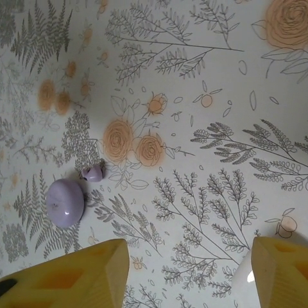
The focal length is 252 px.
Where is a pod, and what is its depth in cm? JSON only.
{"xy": [65, 202], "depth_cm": 24.1}
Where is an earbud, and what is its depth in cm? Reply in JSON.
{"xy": [93, 171], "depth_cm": 23.5}
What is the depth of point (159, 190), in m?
0.204
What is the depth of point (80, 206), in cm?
24.7
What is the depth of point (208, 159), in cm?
18.1
